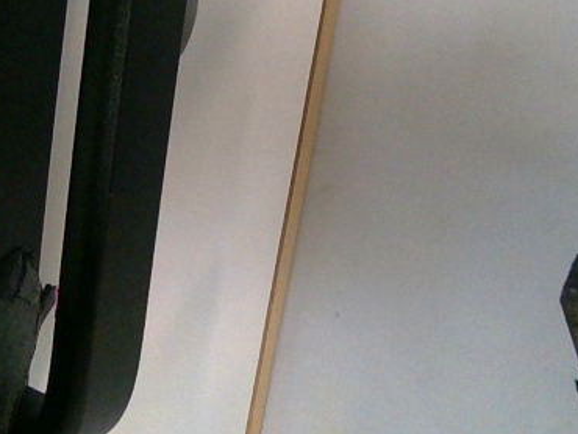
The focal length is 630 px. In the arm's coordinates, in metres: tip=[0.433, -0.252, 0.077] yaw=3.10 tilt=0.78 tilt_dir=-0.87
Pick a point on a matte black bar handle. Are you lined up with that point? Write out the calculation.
Matte black bar handle: at (132, 99)
Going straight down, the gripper lands at: (476, 243)
Offset right in the image ≈ -0.003 m
Offset up in the image ≈ 0.029 m
Image right, in the arm's axes = (cos(yaw), sin(yaw)) = (cos(3.10), sin(3.10)) = (-0.999, 0.042)
Image up, in the arm's axes = (-sin(yaw), cos(yaw)) = (-0.042, -0.999)
Move = offset right * image right + offset up * image up = -0.003 * (-0.999, 0.042) + 0.029 * (-0.042, -0.999) = (0.002, -0.029) m
New position = tip + move = (0.433, -0.252) + (0.002, -0.029) = (0.435, -0.281) m
Distance to move = sqrt(0.002^2 + (-0.029)^2) = 0.029 m
Lined up (within 0.02 m)? 0.029 >= 0.02, so no
